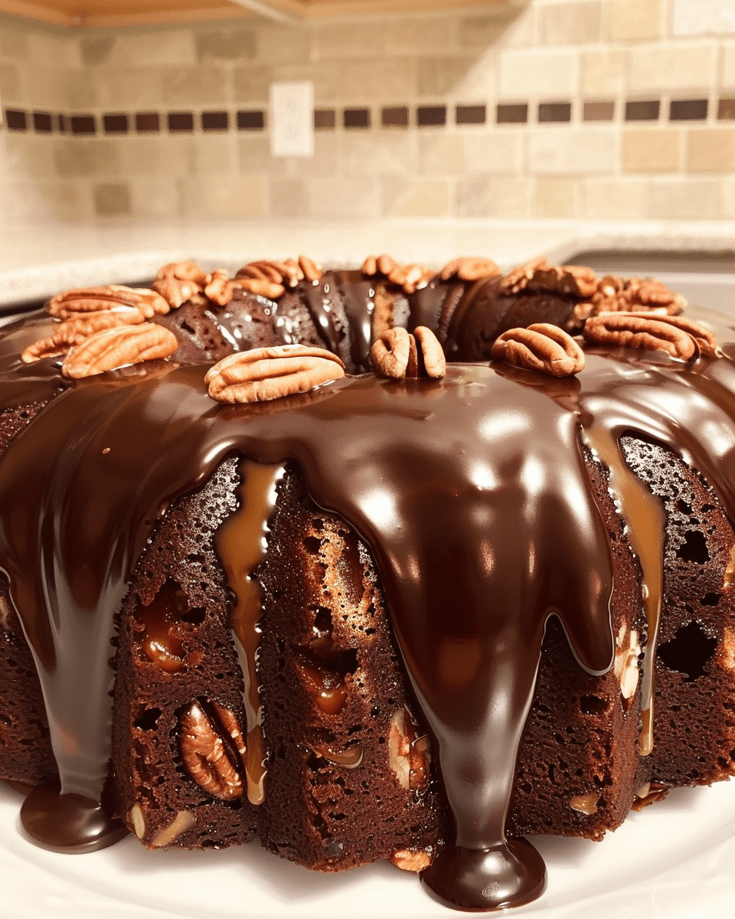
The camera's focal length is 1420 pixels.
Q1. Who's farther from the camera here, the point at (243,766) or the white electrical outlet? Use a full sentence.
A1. From the camera's viewpoint, the farther of the point at (243,766) and the white electrical outlet is the white electrical outlet.

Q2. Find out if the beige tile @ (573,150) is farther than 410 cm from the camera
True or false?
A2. false

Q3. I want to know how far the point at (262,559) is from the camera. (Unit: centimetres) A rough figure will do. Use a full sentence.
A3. The camera is separated from the point at (262,559) by 99 cm.

